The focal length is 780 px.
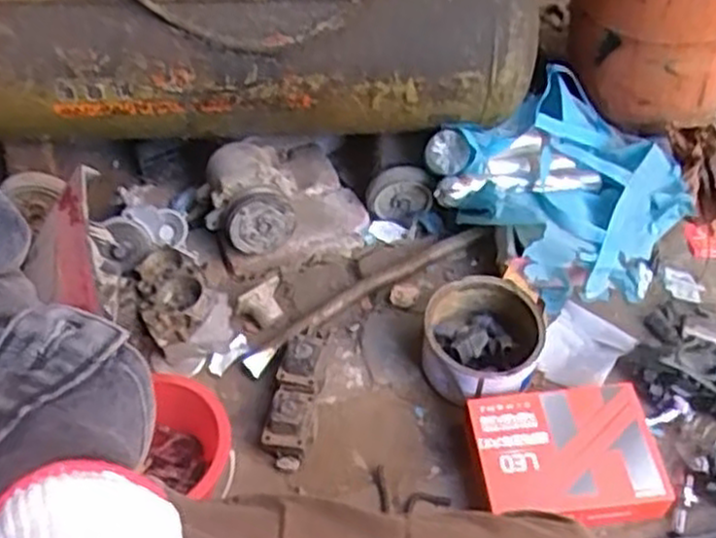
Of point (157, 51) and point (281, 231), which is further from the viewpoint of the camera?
point (281, 231)

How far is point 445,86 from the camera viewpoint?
105.1cm

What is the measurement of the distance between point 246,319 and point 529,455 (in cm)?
42.0

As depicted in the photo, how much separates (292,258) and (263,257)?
48mm

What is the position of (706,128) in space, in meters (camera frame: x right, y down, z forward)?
(0.537, -0.218, 1.199)

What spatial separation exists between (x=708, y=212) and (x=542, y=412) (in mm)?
477

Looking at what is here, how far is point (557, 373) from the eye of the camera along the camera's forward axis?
3.458ft

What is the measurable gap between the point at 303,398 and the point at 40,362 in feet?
2.269

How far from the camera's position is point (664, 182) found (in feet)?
3.844

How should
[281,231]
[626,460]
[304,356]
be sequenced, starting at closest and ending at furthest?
1. [626,460]
2. [304,356]
3. [281,231]

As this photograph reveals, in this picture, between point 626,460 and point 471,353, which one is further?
point 471,353

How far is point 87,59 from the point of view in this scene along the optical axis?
980mm

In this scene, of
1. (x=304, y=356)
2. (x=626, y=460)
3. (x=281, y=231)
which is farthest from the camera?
(x=281, y=231)

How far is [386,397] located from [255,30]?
0.504 m

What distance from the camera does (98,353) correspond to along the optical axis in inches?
11.87

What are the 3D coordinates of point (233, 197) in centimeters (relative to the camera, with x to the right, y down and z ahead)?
(-17.6, -10.3, 109.6)

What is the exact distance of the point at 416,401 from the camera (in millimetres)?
1030

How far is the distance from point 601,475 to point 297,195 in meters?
0.595

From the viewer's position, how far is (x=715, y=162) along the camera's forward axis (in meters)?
1.208

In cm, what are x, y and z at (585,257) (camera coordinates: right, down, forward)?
(31.7, -1.8, 109.1)

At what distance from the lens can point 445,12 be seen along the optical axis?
1002 millimetres

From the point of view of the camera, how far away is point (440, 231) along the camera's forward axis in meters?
1.201

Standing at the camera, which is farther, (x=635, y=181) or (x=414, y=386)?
(x=635, y=181)
